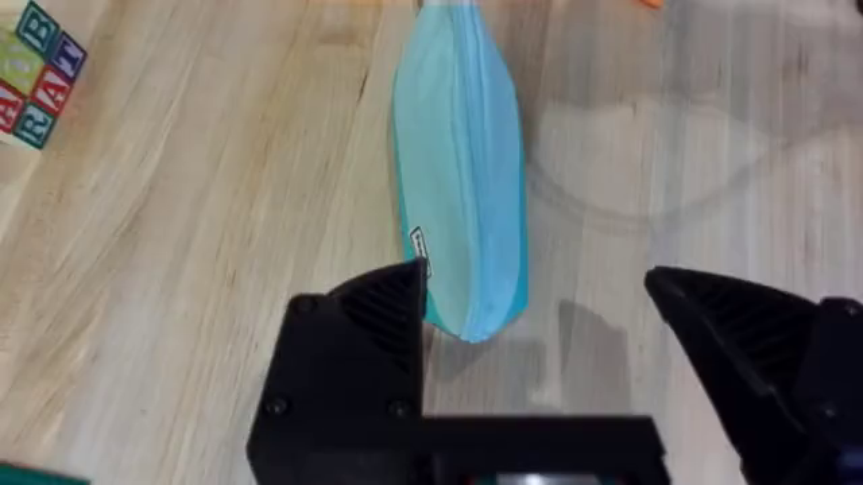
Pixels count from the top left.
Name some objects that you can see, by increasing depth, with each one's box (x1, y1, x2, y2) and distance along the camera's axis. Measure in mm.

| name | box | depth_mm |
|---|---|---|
| light blue pencil case | [392, 4, 527, 342] | 276 |
| green object | [16, 1, 61, 61] | 345 |
| colorful alphabet block | [0, 0, 86, 150] | 355 |
| green object | [13, 101, 55, 150] | 360 |

